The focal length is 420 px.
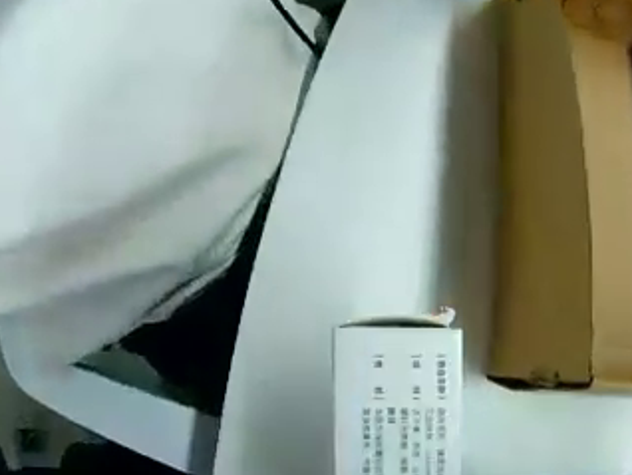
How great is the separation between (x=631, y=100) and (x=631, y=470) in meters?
0.27

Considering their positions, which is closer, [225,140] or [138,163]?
[138,163]

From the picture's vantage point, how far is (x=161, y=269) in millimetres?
231

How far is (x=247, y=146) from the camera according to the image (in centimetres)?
23.9

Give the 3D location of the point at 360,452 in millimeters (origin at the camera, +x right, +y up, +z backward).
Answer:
(9, -45, -80)

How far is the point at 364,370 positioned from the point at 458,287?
0.14 m

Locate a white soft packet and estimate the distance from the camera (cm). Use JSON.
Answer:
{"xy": [398, 416], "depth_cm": 8.1}

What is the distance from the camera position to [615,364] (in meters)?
0.19

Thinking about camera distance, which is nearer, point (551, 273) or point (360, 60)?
point (551, 273)

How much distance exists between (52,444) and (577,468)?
3.912ft

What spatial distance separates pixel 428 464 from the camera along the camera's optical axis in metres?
0.08

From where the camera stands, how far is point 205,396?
0.944 ft

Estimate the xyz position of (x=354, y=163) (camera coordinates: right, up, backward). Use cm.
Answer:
(2.1, 4.1, -22.8)

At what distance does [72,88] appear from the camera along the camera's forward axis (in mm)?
174

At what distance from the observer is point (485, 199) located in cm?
22.2

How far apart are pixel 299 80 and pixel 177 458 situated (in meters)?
0.28

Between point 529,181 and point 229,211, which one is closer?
point 529,181

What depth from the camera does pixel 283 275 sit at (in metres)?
0.21
